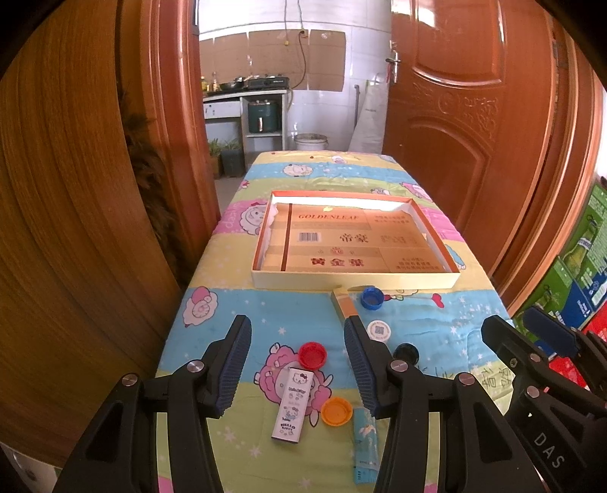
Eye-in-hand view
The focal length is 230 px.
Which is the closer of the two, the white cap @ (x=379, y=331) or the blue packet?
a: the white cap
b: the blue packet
b
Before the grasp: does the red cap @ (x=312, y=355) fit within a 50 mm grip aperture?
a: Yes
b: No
a
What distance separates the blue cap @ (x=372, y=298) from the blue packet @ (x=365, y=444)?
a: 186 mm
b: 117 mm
a
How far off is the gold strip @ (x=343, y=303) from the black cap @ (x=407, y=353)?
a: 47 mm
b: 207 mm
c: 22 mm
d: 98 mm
d
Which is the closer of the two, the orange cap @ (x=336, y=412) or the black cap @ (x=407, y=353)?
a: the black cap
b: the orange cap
b
